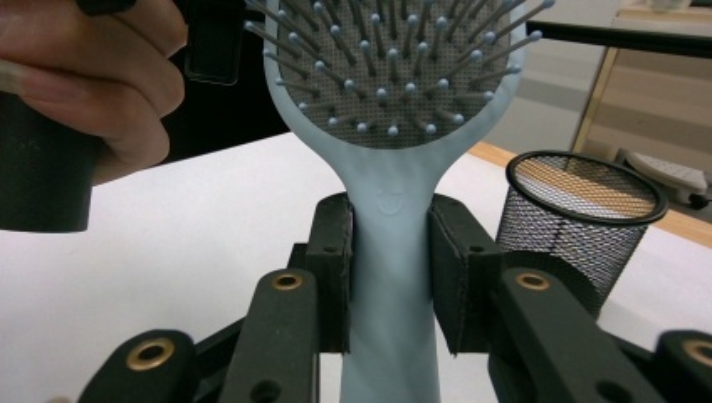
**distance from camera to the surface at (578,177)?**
258mm

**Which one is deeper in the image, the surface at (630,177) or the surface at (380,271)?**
the surface at (630,177)

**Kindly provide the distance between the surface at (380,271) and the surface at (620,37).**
1114mm

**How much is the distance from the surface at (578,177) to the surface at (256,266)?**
254mm

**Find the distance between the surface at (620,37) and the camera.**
891mm

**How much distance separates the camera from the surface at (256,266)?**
300mm

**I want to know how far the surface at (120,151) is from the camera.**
117mm

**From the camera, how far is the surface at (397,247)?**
87mm

